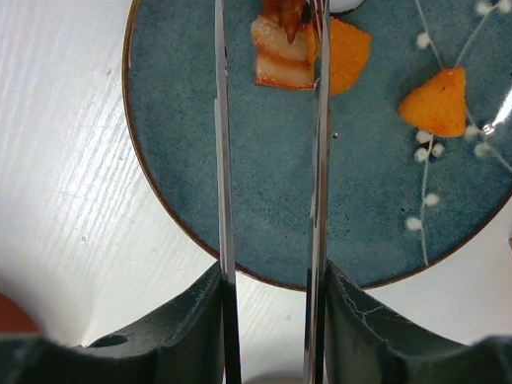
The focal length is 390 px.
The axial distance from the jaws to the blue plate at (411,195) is 0.070 metres.
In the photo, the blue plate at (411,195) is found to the right of the gripper.
